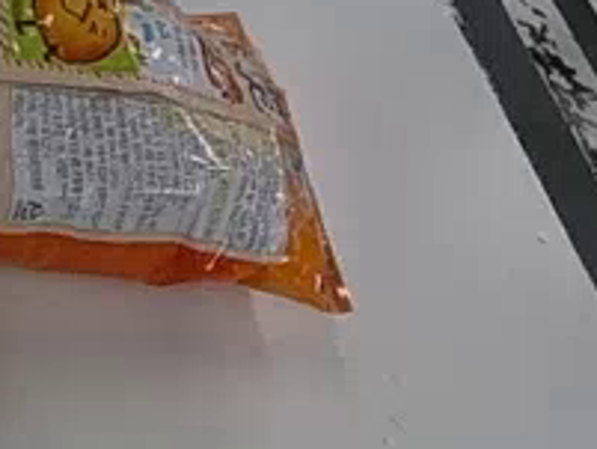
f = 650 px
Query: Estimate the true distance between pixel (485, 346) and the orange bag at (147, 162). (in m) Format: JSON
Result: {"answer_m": 0.236}
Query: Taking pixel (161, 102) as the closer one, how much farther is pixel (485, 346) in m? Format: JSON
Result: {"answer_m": 0.139}
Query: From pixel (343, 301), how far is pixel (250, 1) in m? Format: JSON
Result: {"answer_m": 0.226}
